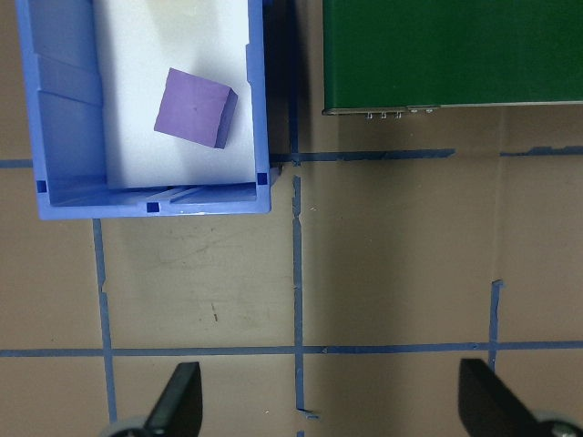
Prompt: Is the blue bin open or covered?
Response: The blue bin is open at the top.

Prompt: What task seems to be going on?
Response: Probably moving a block into or out of a bin.

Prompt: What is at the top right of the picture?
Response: It is a flat, dark green rectangular object with a few small metal bits along its lower edge.

Prompt: Check if the surface at (353, 304) is closer to camera than the surface at (262, 112).
Response: No.

Prompt: Which is nearer in depth, the purple block near (194, 107) or the surface at (410, 276)? Tell me briefly.
Response: The purple block near (194, 107), by the look of it.

Prompt: The surface at (360, 393) closer than 0.2 metres to the lens?
Response: No.

